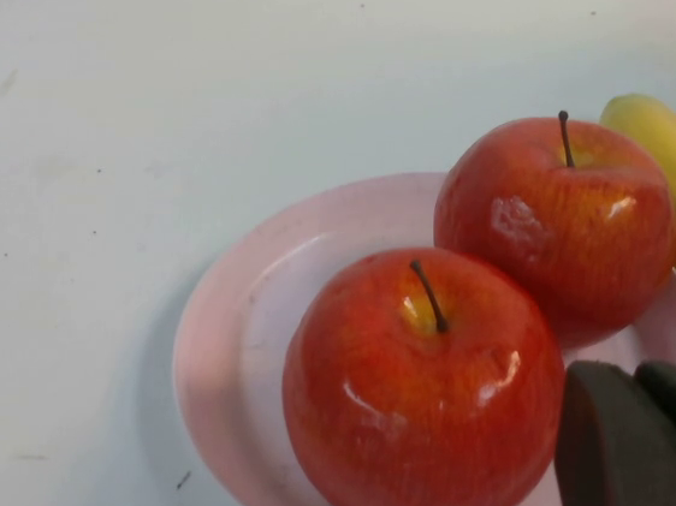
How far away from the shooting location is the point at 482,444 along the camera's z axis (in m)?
0.181

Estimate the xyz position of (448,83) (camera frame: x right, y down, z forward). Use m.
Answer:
(0.066, -0.101, 0.435)

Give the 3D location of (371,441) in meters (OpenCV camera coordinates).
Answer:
(0.008, 0.047, 0.179)

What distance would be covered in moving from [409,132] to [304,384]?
238 millimetres

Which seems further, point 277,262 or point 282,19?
point 282,19

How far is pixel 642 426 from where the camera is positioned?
88mm

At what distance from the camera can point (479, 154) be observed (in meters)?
0.247

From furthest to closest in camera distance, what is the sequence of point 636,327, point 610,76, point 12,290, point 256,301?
point 610,76 > point 12,290 > point 256,301 > point 636,327

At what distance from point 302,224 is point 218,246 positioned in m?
0.046

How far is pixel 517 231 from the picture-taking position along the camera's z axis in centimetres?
22.7

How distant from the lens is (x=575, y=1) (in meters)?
0.499

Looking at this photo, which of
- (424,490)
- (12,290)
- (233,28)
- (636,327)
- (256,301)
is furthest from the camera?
(233,28)

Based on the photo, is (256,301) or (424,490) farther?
(256,301)

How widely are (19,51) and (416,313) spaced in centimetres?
45.1

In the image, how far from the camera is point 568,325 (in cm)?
23.5

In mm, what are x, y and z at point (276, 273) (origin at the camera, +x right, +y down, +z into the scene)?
(-27, 9, 318)

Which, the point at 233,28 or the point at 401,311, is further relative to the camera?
the point at 233,28

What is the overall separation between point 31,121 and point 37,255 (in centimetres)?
13.6

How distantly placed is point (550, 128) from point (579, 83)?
19.3cm

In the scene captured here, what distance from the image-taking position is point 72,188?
395 mm

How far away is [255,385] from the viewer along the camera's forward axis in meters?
0.277

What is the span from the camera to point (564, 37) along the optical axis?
46.3cm

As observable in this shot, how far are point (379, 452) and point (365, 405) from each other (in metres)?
0.012
